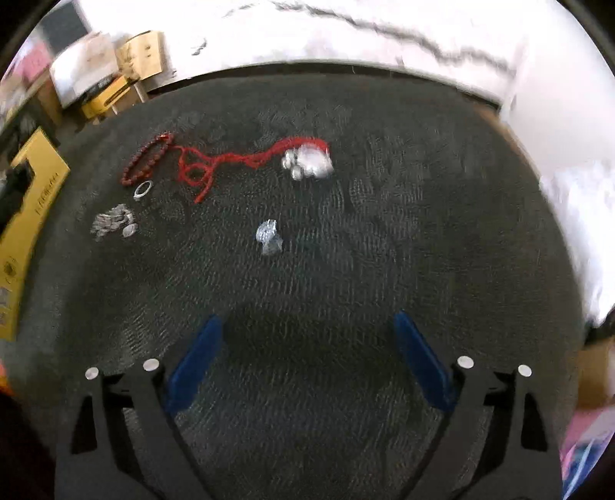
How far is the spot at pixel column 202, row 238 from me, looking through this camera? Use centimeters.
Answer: 15.3 cm or so.
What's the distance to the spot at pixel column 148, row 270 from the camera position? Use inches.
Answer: I'd estimate 5.6 in.
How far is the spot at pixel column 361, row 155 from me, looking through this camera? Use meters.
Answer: About 0.182 m from the camera.
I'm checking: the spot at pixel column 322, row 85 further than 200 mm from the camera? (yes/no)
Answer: yes
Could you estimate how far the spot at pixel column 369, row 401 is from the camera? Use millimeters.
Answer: I'd say 104 mm.
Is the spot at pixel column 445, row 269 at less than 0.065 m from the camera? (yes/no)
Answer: no
